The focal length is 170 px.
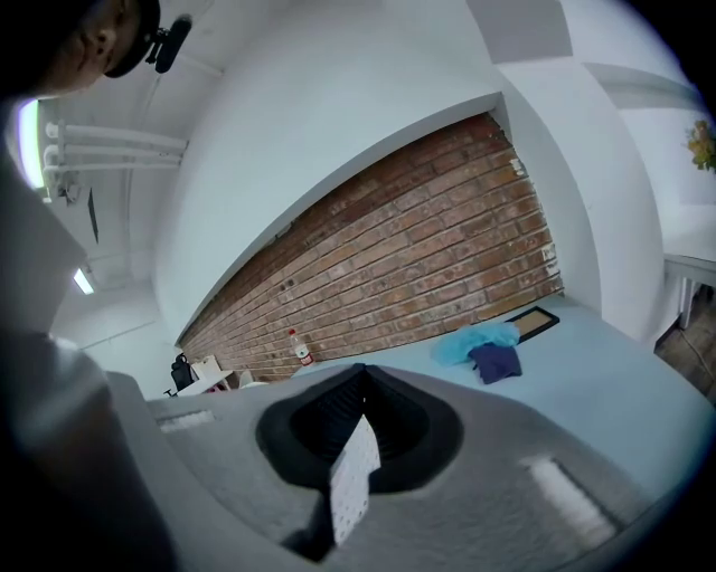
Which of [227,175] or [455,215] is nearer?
[455,215]

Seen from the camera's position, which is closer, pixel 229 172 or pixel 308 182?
pixel 308 182

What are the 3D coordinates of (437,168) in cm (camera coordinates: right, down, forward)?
(25.9, -38.1, 47.7)

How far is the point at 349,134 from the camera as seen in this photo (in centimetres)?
42.4

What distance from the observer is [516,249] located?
17.31 inches

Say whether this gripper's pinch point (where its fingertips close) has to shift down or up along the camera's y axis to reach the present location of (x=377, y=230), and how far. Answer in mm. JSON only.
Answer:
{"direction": "up", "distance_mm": 238}

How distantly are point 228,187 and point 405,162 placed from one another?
0.847 metres

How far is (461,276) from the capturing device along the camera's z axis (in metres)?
0.526

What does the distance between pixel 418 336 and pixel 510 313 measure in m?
0.350

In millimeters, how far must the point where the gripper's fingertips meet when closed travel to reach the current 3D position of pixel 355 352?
700

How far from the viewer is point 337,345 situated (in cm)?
77.9

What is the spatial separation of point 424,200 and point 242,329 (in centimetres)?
139.2

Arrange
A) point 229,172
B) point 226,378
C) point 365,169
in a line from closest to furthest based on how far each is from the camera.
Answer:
point 365,169 → point 229,172 → point 226,378

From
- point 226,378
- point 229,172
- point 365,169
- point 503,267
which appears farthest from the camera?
point 226,378

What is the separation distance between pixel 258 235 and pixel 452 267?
2.499ft

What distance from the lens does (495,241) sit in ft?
1.520

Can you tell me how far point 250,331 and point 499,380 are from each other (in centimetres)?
134.3

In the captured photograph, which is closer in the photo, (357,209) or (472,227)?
(472,227)

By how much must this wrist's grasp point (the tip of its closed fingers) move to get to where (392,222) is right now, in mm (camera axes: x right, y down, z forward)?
(118, -260, 468)

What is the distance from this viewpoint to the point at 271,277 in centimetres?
84.7

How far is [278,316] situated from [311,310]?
0.263 meters

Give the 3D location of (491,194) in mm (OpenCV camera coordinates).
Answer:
(427, -283, 435)

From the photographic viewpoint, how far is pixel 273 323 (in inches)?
36.27

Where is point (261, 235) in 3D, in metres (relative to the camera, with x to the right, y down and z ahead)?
(-0.421, -0.196, 0.643)

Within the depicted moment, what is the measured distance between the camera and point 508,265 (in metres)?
0.459

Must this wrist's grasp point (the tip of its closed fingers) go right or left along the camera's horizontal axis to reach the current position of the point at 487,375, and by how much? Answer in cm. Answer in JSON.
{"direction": "right", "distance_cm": 29.4}

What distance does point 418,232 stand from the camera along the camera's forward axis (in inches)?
21.61
